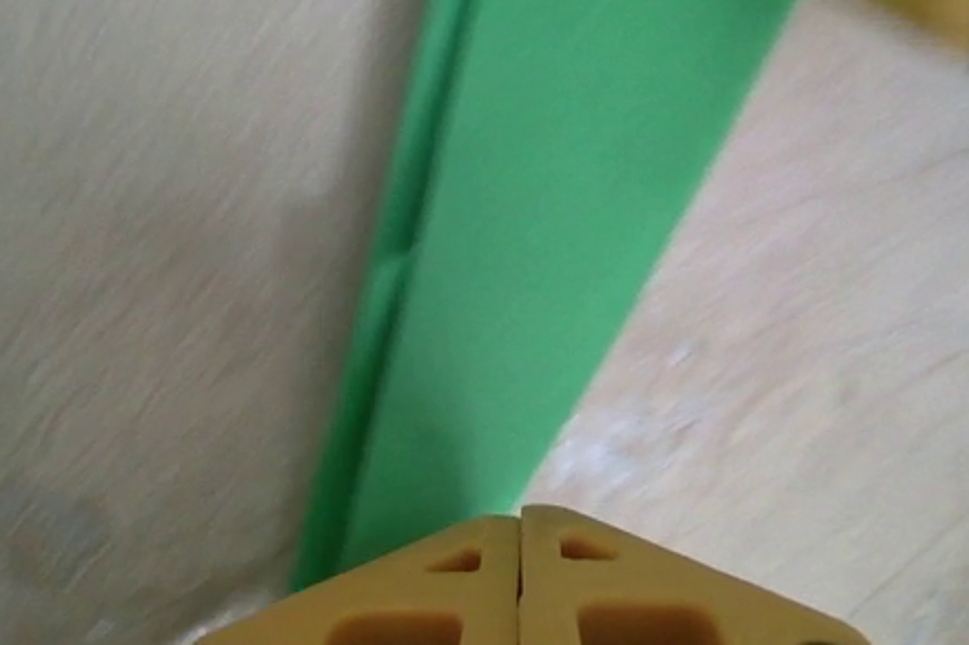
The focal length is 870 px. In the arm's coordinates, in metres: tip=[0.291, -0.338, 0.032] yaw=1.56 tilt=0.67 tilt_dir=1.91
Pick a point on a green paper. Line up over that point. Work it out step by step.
Green paper: pixel (602, 27)
Going straight down, the gripper lands at: (451, 495)
Gap right in the image ≈ 0.020 m
Gap up in the image ≈ 0.055 m
Image right, in the arm's axes = (cos(yaw), sin(yaw)) = (cos(1.56), sin(1.56)) = (0.011, 1.000)
Image up, in the arm's axes = (-sin(yaw), cos(yaw)) = (-1.000, 0.011)
Move = gap right × image right + gap up × image up = 0.020 × (0.011, 1.000) + 0.055 × (-1.000, 0.011) = (-0.055, 0.021) m
Target = tip + move = (0.291, -0.338) + (-0.055, 0.021) = (0.236, -0.317) m
Length of the move = √((-0.055)² + 0.021²) = 0.059 m
Lined up already (within 0.02 m)? 0.059 ≥ 0.02, so no
